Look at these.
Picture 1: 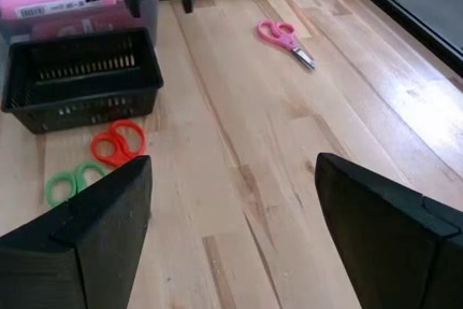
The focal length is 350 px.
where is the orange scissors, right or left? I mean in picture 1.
left

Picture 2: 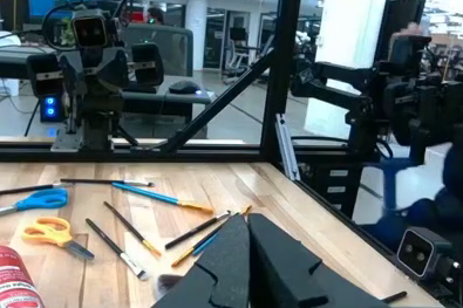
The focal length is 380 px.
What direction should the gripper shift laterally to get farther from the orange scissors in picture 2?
right

